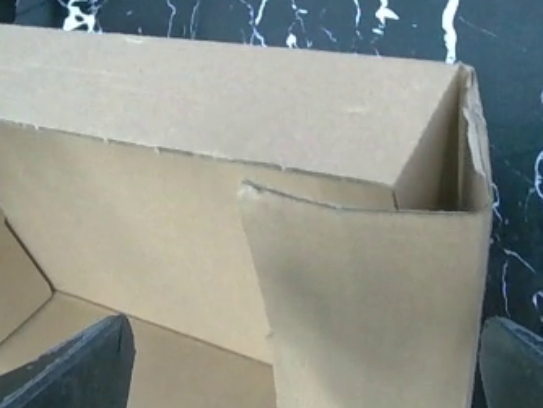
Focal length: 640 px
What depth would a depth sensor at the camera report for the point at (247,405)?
32.3 centimetres
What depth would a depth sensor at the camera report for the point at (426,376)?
16.0 centimetres
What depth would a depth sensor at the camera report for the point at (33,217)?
34.4 centimetres
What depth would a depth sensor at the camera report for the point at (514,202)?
30.1 centimetres
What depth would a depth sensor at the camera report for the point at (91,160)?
28.9 centimetres
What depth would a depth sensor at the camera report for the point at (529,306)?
28.5 centimetres
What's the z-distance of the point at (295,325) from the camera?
17.1 centimetres
